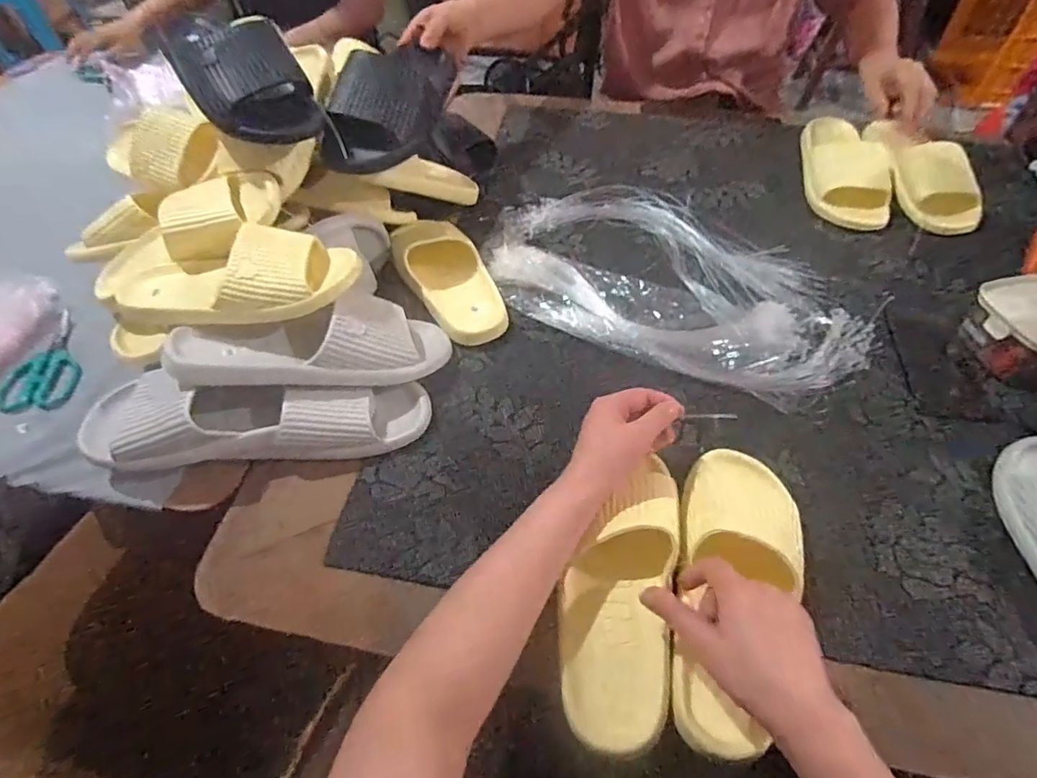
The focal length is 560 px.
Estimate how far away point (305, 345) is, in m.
0.546
